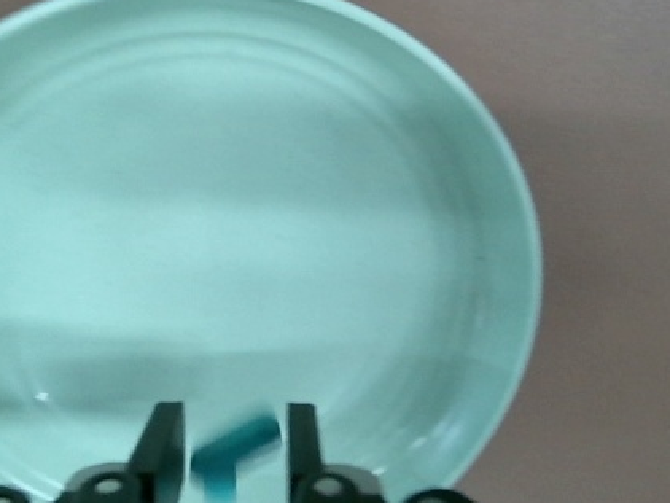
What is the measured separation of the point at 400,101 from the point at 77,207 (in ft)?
0.306

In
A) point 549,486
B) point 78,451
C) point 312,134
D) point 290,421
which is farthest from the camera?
point 549,486

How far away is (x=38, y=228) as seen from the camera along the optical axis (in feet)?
0.533

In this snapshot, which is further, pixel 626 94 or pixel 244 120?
pixel 626 94

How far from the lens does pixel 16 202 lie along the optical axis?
0.157 m

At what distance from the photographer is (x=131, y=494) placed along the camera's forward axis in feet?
0.379

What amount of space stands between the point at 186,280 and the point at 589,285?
14.5 centimetres

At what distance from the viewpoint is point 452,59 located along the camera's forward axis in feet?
0.607

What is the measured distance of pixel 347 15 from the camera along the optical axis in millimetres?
146

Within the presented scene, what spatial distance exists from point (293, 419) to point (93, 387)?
7.5 cm

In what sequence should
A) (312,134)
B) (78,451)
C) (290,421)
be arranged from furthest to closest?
1. (78,451)
2. (312,134)
3. (290,421)

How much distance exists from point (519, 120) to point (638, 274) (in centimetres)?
8.1

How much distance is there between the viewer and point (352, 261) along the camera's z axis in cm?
19.3

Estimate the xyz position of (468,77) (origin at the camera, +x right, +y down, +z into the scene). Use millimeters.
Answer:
(40, -53, 189)

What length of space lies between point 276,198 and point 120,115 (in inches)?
1.95

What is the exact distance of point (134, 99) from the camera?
156mm

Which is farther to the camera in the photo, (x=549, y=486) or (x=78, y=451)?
(x=549, y=486)

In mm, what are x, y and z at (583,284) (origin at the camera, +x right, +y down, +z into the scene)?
(89, 11, 231)

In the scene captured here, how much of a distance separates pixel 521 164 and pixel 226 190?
0.318 feet

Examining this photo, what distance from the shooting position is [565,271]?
0.226 m

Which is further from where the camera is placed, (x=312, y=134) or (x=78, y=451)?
(x=78, y=451)

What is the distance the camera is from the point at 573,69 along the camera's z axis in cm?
19.7

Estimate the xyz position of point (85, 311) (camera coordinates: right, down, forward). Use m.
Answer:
(-0.073, 0.018, 0.176)
